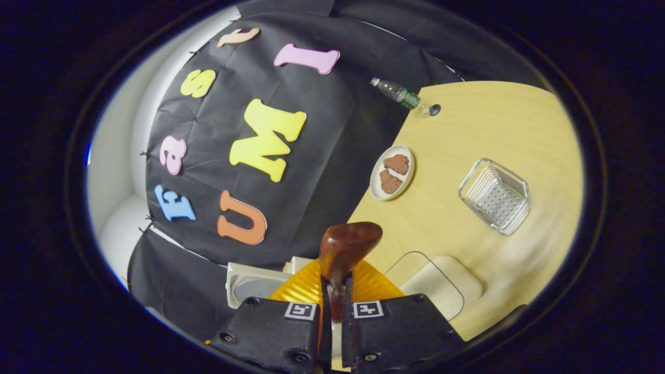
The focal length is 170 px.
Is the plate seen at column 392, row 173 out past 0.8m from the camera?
nope
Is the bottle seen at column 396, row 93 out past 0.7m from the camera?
nope
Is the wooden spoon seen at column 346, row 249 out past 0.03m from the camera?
yep
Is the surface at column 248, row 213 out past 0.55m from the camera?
yep
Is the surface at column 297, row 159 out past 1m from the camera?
nope
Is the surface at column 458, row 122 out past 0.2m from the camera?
yep
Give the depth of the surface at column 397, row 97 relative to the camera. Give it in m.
0.397m
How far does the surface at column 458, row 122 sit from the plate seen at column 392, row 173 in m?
0.291m
